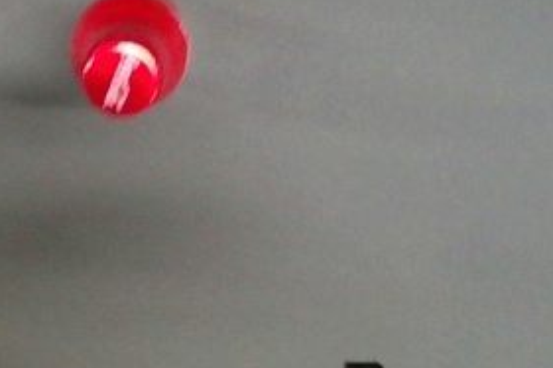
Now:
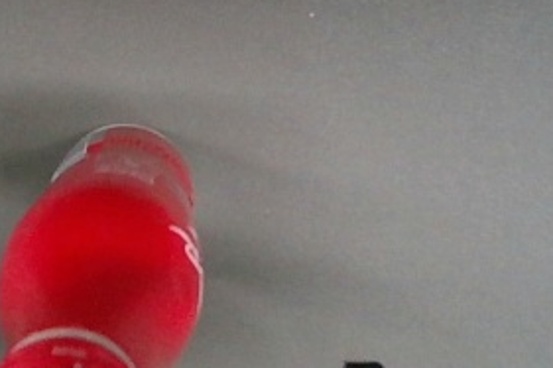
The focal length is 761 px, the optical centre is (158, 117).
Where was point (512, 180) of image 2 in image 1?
[401, 21]
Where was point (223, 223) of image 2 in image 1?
[202, 53]
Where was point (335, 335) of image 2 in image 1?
[280, 131]
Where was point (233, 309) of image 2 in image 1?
[210, 114]
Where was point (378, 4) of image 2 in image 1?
out of view
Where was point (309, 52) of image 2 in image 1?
out of view
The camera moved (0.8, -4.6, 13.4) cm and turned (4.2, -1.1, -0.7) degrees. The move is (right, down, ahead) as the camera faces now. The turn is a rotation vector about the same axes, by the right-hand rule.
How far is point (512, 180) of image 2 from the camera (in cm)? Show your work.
In image 1: (401, 21)
Lens distortion: small
With the camera's turn undone = (401, 21) rotated by (-4.2, 1.1, 0.7) degrees = (416, 80)
Parallax in y = 80 - 180 = -100 px
Pixels from centre = 80 - 117 = -37 px
Depth = (focal length * move down - pixels from centre * move ahead) / parallax = (761 * (-4.6) - (-37) * 13.4) / (-100) = (-3500.6 - (-495.8)) / (-100) = -3004.8 / (-100) = 30.0 cm
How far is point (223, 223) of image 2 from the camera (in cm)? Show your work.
In image 1: (202, 53)
Lens distortion: small
With the camera's turn undone = (202, 53) rotated by (-4.2, 1.1, 0.7) degrees = (217, 110)
Parallax in y = 110 - 223 = -113 px
Pixels from centre = 110 - 117 = -7 px
Depth = (focal length * move down - pixels from centre * move ahead) / parallax = (761 * (-4.6) - (-7) * 13.4) / (-113) = (-3500.6 - (-93.8)) / (-113) = -3406.8 / (-113) = 30.1 cm
